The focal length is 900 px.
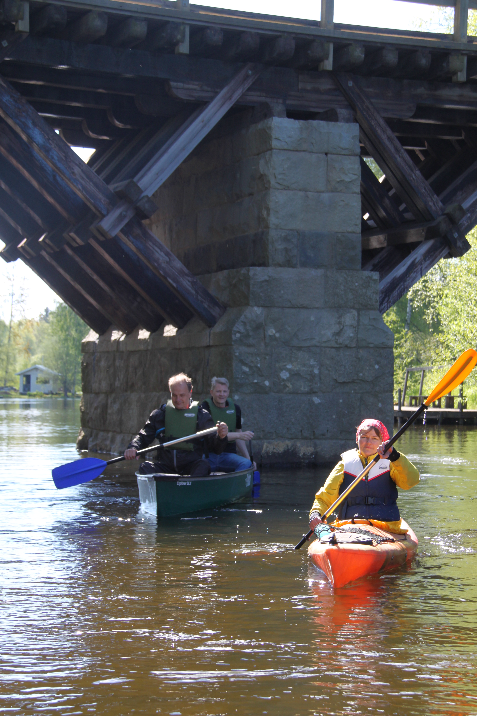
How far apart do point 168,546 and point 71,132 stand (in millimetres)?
7842

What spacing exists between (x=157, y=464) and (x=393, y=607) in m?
4.06

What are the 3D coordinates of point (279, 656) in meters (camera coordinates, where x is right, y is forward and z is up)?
(0.19, 4.14, -1.37)

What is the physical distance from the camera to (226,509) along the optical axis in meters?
8.79

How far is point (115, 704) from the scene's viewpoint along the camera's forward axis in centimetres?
355

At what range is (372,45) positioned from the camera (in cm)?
1086

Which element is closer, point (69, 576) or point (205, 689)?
point (205, 689)

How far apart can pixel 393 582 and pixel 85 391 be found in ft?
34.9

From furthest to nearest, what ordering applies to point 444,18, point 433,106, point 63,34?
point 444,18 > point 433,106 > point 63,34

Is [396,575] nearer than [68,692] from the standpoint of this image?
No

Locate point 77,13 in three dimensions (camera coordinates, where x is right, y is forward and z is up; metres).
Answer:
(-1.73, 9.66, 3.69)

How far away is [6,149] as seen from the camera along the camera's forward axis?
10.4 meters

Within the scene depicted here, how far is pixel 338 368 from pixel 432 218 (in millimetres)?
2575

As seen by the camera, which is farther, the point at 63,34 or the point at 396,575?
the point at 63,34

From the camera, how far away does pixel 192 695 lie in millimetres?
3645

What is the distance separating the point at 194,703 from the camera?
3561 mm

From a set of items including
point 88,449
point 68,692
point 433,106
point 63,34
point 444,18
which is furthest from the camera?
point 444,18

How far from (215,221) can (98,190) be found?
226 cm

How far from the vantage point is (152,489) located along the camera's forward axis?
26.6ft

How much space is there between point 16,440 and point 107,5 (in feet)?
36.3

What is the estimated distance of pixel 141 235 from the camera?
422 inches

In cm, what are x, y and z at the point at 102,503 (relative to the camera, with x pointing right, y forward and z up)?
(-142, 941, -152)

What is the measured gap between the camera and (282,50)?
10481 mm
